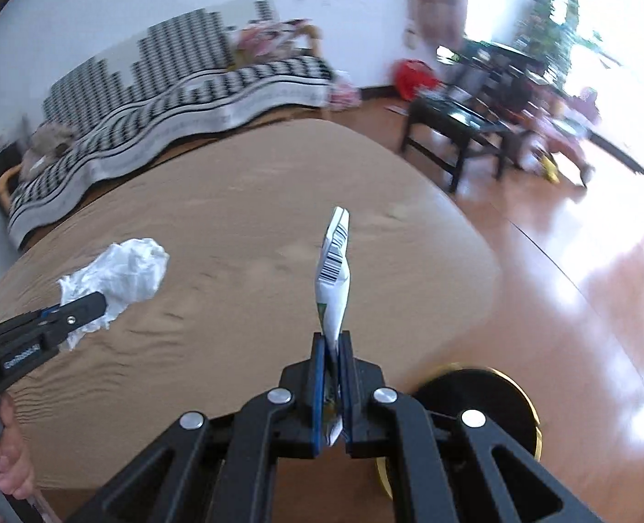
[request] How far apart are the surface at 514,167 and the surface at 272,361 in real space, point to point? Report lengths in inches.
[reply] 60.2 in
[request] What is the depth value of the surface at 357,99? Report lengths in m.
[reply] 1.748 m
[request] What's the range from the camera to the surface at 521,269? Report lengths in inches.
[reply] 29.2 in
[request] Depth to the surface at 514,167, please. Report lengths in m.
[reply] 1.161 m
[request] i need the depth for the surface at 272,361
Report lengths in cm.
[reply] 20.2 cm
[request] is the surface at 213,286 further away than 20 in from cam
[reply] no
